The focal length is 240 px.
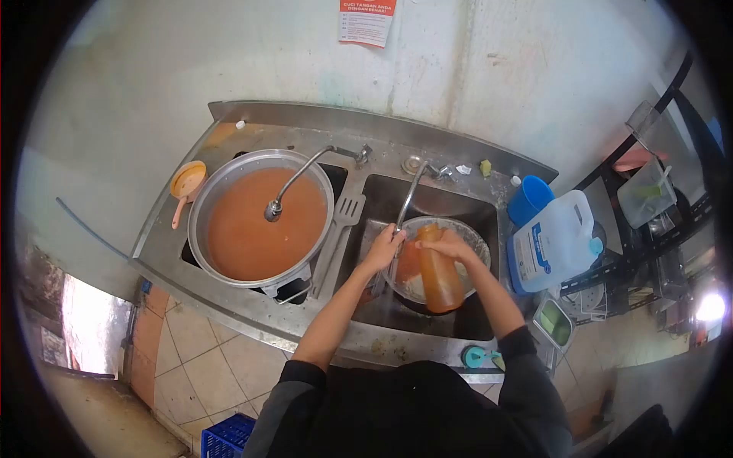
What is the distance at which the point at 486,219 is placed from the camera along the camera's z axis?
2.553ft

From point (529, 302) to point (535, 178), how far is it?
389 mm

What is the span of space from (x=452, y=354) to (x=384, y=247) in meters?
0.329

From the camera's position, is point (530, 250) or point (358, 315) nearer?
point (530, 250)

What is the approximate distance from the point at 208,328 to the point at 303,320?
1.054 meters

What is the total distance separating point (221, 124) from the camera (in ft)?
2.645

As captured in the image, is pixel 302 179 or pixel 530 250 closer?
pixel 530 250

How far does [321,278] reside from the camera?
22.26 inches

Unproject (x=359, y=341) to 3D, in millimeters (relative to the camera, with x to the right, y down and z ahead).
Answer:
(-36, 263, 511)

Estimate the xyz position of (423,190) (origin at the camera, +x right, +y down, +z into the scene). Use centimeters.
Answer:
(20.3, -16.2, 95.0)

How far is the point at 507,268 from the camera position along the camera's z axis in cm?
61.8

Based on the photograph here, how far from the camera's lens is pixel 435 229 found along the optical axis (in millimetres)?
559

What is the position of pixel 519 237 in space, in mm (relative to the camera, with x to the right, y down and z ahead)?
(408, 20, 573)

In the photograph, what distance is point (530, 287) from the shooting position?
1.671ft

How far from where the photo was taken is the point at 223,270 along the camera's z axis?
1.904 ft

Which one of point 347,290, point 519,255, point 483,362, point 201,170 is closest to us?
point 347,290

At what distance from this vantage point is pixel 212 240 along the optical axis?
59.4cm

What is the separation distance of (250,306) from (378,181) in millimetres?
566

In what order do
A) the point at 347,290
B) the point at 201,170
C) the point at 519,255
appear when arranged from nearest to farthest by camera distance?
the point at 347,290 → the point at 519,255 → the point at 201,170

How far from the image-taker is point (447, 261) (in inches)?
20.67

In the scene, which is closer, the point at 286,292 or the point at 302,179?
the point at 286,292

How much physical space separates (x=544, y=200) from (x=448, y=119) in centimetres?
40.7

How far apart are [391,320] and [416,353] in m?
0.316
